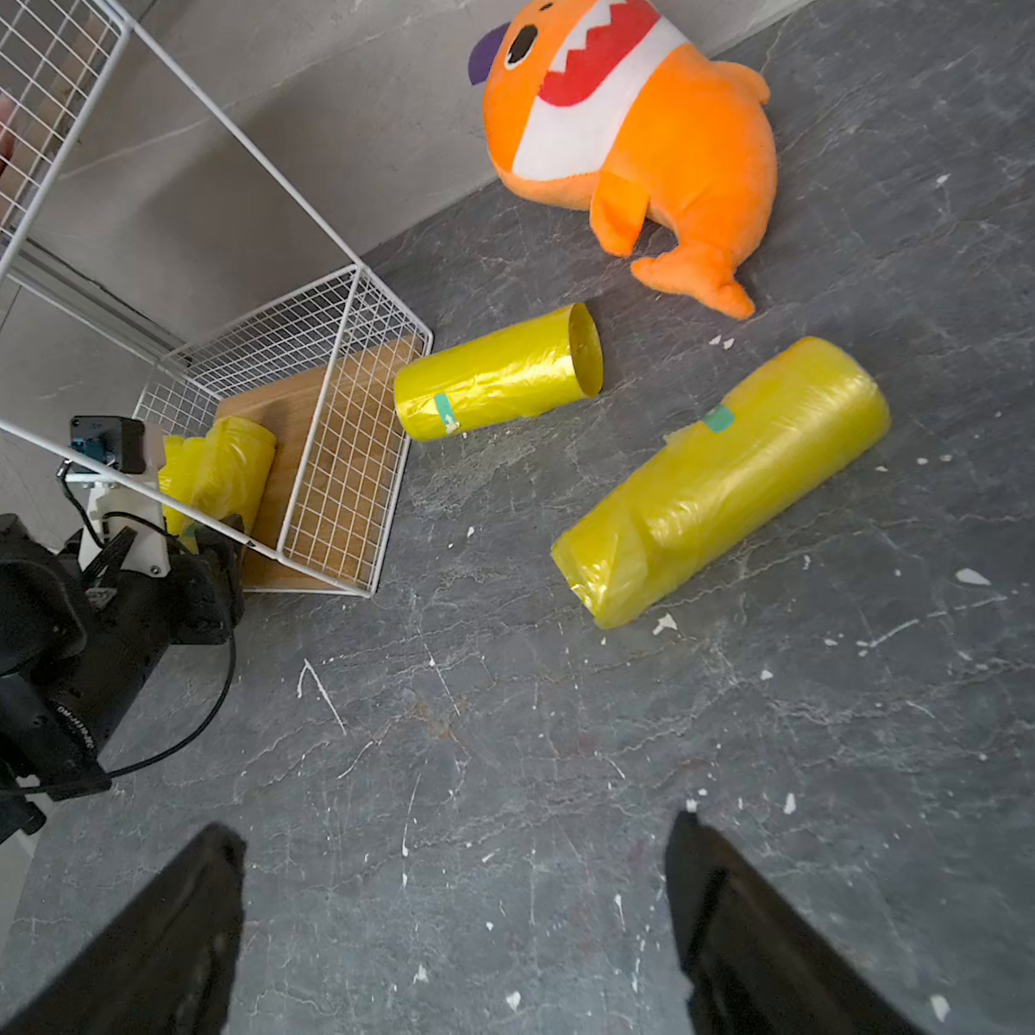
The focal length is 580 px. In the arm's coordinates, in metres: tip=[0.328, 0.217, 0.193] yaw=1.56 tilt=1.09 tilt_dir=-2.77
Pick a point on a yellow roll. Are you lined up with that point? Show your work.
Yellow roll: at (798, 422)
Where the gripper would land, going straight down: (741, 860)
Gap right in the image ≈ 0.062 m
Gap up in the image ≈ 0.137 m
Image right, in the arm's axes = (cos(yaw), sin(yaw)) = (cos(1.56), sin(1.56)) = (0.011, 1.000)
Image up, in the arm's axes = (-sin(yaw), cos(yaw)) = (-1.000, 0.011)
Move = gap right × image right + gap up × image up = 0.062 × (0.011, 1.000) + 0.137 × (-1.000, 0.011) = (-0.136, 0.064) m
Target = tip + move = (0.328, 0.217) + (-0.136, 0.064) = (0.192, 0.281) m
Distance to move = √((-0.136)² + 0.064²) = 0.150 m
Lined up (within 0.02 m)? 0.150 ≥ 0.02, so no
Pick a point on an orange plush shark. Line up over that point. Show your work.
Orange plush shark: at (625, 127)
Where the gripper would land, going straight down: (741, 860)
Gap right in the image ≈ 0.027 m (measured parallel to the ground, though from here the point appears left of the landing spot)
Gap up in the image ≈ 0.319 m
Image right, in the arm's axes = (cos(yaw), sin(yaw)) = (cos(1.56), sin(1.56)) = (0.011, 1.000)
Image up, in the arm's axes = (-sin(yaw), cos(yaw)) = (-1.000, 0.011)
Move = gap right × image right + gap up × image up = 0.027 × (0.011, 1.000) + 0.319 × (-1.000, 0.011) = (-0.319, 0.031) m
Target = tip + move = (0.328, 0.217) + (-0.319, 0.031) = (0.009, 0.248) m
Distance to move = √((-0.319)² + 0.031²) = 0.321 m
Lined up before moving (within 0.02 m)? 0.321 ≥ 0.02, so no
